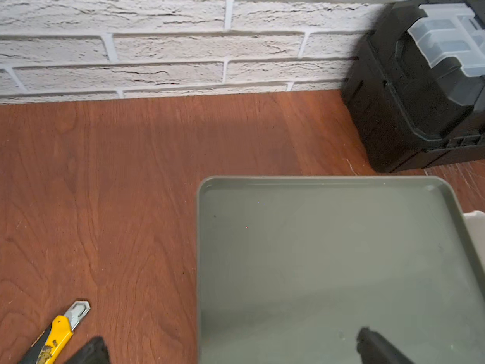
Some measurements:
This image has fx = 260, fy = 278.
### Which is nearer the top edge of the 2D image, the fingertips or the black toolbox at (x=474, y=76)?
The black toolbox at (x=474, y=76).

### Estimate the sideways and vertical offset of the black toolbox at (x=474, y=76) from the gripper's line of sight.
301 mm to the right, 65 mm up.

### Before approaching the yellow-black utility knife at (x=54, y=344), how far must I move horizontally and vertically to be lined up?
211 mm to the left, 192 mm down.

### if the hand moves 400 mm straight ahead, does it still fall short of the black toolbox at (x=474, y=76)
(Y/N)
N.

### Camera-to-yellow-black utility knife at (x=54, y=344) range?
About 301 mm.

